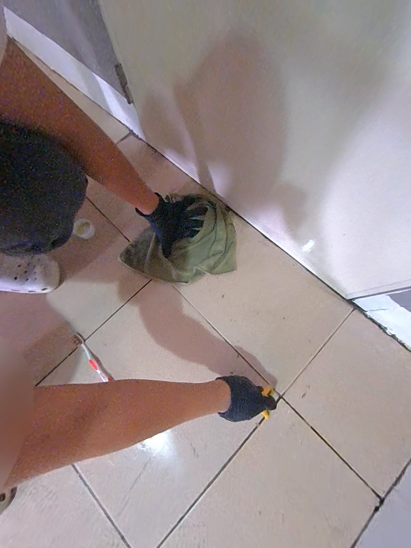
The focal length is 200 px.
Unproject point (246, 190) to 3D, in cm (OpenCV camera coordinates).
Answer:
(9.2, -18.7, 45.6)

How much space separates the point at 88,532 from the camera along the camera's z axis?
15.79 inches

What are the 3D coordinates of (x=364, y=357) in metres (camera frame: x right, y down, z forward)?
(0.362, 0.191, 0.464)

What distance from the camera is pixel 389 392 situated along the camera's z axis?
447 mm

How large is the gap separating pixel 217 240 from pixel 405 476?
2.010 ft

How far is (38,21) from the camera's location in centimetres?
48.1

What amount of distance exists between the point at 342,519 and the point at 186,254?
62.3cm

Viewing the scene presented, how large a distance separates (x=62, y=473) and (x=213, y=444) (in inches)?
12.84

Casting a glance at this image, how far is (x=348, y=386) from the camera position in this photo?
454mm

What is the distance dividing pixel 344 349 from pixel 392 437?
0.186m

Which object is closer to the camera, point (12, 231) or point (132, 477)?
point (12, 231)

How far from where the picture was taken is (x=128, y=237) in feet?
1.810

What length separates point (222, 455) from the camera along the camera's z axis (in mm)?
420

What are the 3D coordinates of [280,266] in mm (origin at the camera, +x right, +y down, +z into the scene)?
(192, -19, 517)

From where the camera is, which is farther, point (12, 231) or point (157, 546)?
point (157, 546)

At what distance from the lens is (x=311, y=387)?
1.482 ft

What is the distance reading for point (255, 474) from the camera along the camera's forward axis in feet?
1.336

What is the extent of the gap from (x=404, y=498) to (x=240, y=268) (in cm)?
52.9

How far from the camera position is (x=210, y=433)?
0.435m

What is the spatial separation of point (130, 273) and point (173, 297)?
0.425 feet

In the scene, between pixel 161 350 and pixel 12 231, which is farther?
pixel 161 350
